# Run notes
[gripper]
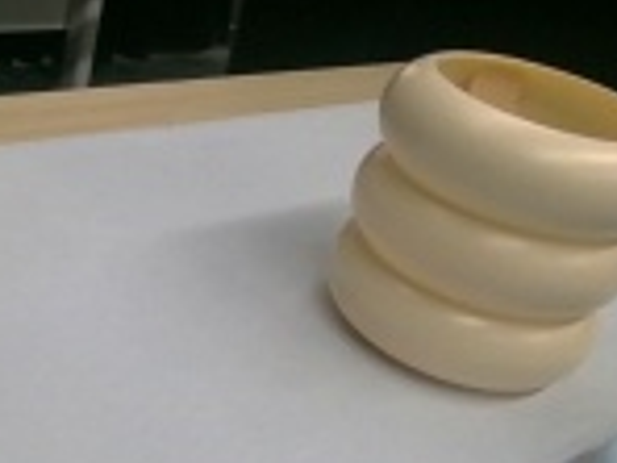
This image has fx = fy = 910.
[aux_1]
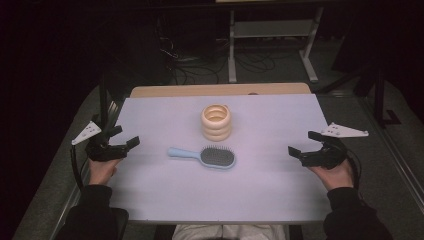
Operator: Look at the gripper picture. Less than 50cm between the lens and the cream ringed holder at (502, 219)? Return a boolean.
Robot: True
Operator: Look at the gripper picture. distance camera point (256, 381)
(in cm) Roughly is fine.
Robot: 32
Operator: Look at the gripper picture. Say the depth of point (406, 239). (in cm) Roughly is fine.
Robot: 33
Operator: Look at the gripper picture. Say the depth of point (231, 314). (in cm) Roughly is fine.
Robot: 35
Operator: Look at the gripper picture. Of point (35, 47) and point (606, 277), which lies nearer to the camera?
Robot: point (606, 277)
